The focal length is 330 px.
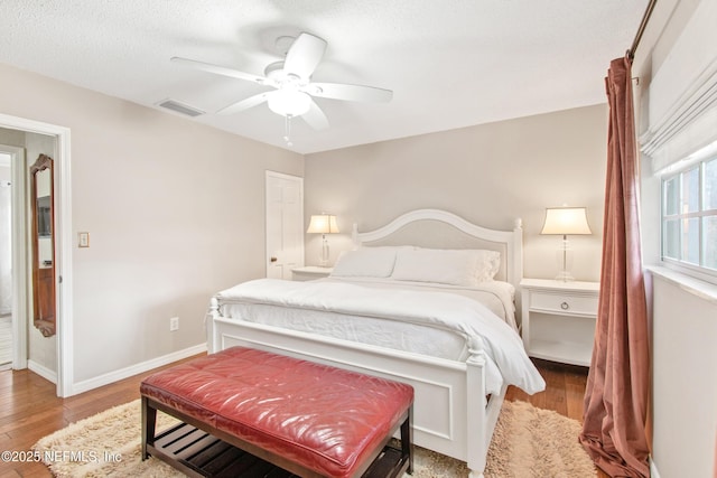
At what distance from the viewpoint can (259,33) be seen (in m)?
1.85

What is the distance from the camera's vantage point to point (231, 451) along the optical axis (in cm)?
167

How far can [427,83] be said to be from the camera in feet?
8.06

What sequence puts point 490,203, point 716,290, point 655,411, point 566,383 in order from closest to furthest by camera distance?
point 716,290 < point 655,411 < point 566,383 < point 490,203

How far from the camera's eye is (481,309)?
6.06ft

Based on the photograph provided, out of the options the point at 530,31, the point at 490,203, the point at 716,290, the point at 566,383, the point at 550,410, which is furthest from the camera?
the point at 490,203

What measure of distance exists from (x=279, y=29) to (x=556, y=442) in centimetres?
274

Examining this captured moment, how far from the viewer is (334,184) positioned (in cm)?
437

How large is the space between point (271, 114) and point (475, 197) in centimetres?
217

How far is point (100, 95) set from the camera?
2617mm

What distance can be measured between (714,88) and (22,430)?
3623mm

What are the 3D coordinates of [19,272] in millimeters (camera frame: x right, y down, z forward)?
(-3038, 301, 3000)

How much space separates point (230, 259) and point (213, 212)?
54 centimetres

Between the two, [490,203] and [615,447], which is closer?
[615,447]

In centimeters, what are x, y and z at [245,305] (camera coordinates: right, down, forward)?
(-77, 45, 228)

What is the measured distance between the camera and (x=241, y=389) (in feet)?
5.02

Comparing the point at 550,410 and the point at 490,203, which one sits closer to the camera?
the point at 550,410

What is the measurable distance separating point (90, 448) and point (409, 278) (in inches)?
96.4

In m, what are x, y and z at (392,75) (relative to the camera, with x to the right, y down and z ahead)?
(0.24, -1.14, 2.34)

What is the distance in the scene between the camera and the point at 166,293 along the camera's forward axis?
307 centimetres

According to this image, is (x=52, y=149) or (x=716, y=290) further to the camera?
(x=52, y=149)

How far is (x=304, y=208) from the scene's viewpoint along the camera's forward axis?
4.62m

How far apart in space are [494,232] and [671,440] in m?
2.18
